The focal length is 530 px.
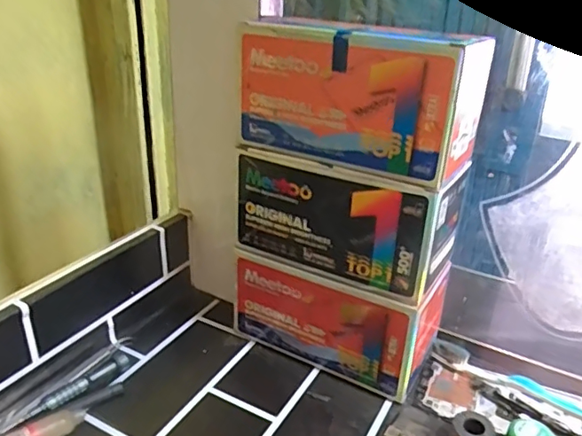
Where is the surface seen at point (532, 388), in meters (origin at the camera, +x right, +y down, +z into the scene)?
(0.202, 0.143, 0.445)

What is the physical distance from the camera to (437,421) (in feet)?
1.41

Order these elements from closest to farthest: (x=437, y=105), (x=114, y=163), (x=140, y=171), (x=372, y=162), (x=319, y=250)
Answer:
(x=437, y=105) < (x=372, y=162) < (x=319, y=250) < (x=140, y=171) < (x=114, y=163)

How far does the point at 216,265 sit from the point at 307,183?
0.750 ft

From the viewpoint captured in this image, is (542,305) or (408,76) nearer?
(408,76)

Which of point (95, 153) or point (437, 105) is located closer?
point (437, 105)

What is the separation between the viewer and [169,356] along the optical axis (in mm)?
501

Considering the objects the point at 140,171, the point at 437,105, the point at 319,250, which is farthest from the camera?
the point at 140,171

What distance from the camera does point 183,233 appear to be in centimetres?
55.9

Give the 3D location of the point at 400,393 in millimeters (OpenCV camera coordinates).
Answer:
(92, 148, 448)

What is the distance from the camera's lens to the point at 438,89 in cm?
35.3

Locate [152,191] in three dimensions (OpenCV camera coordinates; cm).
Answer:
(-24.7, -4.7, 94.6)

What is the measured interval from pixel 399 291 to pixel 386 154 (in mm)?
109

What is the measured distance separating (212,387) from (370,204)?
0.698ft

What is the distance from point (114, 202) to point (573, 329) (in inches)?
32.17

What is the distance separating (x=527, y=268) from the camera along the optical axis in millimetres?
462

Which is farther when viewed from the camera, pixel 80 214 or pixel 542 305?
pixel 80 214

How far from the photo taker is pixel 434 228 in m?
0.39

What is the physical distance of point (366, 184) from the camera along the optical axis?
398 millimetres

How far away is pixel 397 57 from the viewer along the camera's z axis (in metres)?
0.36

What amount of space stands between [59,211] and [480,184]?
2.386 feet

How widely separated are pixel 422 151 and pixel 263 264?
0.597 ft

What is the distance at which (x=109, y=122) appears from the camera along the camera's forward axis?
3.217 feet
